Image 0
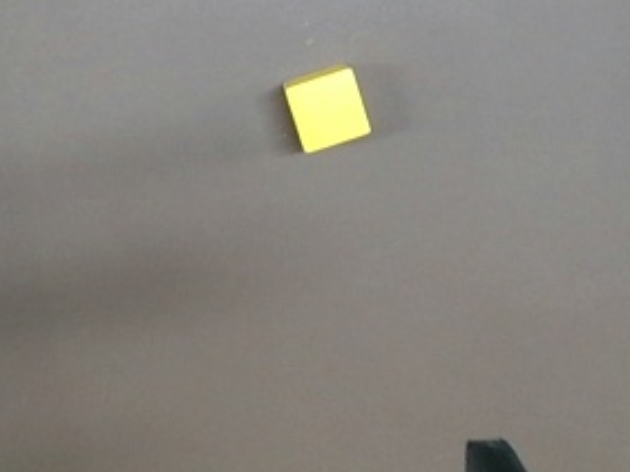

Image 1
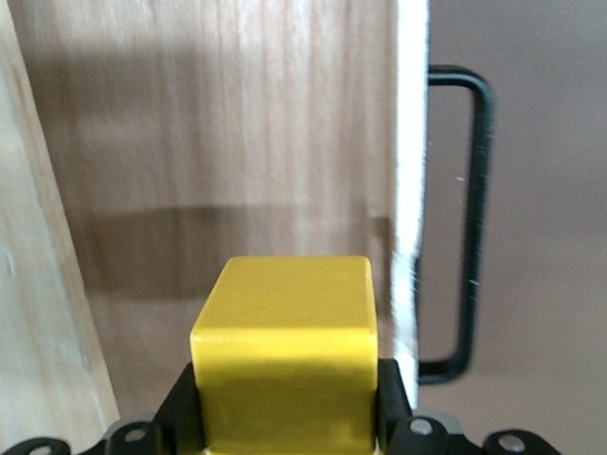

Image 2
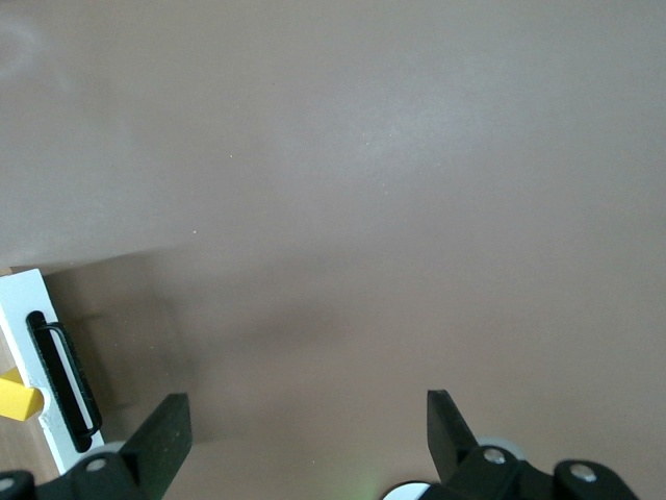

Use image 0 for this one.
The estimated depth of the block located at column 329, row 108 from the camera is 614 mm.
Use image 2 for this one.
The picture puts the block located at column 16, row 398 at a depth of 521 mm.
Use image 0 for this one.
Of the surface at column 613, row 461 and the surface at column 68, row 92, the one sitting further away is the surface at column 613, row 461.
